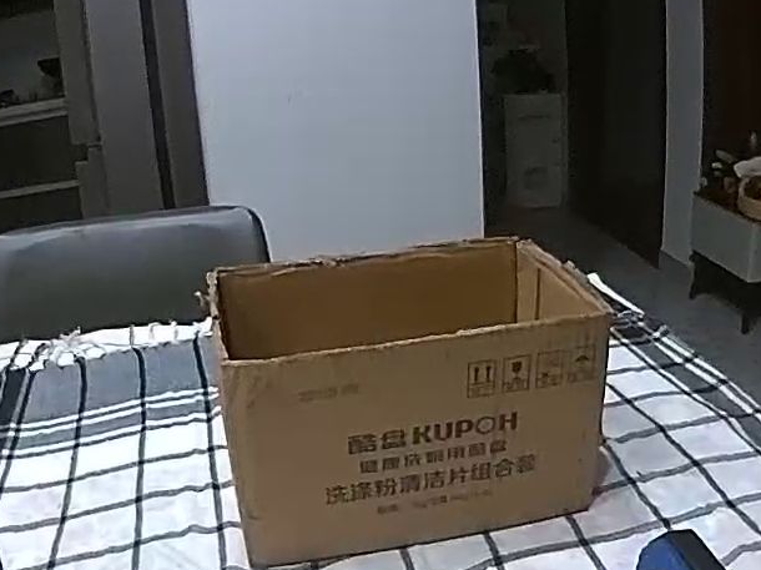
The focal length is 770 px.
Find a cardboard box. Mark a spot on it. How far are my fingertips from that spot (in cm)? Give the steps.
Where the fingertips would meet: at (317, 518), depth: about 13.1 cm
Cardboard box: at (414, 396), depth: about 43.1 cm
Ahead = object depth - fingertip depth = 43.1 - 13.1 = 30.0 cm
Right of the fingertips: about 5.4 cm
Down from the fingertips: about 0.9 cm
Distance = sqrt(ahead^2 + right^2 + down^2) = sqrt(30.0^2 + 5.4^2 + 0.9^2) = 30.5 cm
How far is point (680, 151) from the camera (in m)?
2.633
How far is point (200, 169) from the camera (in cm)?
157.3
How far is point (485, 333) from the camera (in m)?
0.422
